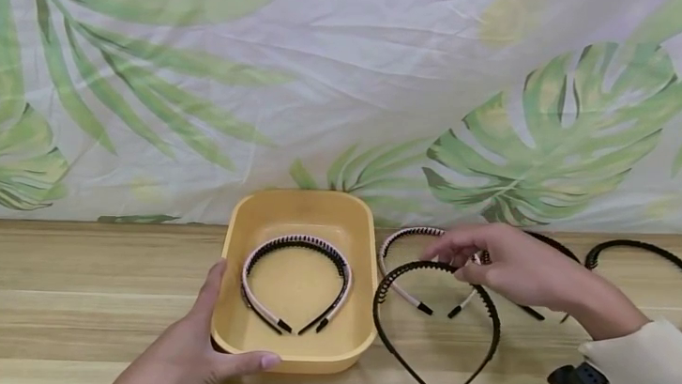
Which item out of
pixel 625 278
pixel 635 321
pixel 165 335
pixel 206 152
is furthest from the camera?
pixel 625 278

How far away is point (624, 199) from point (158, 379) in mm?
564

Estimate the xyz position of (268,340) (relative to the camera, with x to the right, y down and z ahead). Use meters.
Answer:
(-0.076, 0.172, 0.455)

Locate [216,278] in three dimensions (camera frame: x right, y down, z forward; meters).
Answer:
(-0.121, 0.094, 0.428)

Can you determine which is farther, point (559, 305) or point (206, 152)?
point (206, 152)

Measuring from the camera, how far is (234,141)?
48.4 cm

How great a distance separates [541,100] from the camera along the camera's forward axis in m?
0.486

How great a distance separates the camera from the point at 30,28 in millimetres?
386

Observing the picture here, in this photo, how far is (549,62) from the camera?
0.456 meters

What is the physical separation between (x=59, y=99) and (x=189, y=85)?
122 millimetres

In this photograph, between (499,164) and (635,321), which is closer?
(635,321)

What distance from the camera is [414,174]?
0.560m

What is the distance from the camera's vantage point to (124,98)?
444 millimetres

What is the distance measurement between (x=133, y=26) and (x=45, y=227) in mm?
342

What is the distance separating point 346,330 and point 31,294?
366 mm

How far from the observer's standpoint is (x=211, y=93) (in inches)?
17.52

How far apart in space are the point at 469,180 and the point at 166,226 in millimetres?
389

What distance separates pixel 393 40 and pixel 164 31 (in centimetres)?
19.7

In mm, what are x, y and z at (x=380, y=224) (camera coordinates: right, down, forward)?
(51, 48, 597)

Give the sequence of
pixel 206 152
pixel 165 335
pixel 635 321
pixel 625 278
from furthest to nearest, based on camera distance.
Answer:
1. pixel 625 278
2. pixel 206 152
3. pixel 165 335
4. pixel 635 321

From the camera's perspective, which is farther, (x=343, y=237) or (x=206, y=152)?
(x=343, y=237)

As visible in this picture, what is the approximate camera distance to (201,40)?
0.409 meters

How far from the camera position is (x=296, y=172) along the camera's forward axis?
1.727 feet
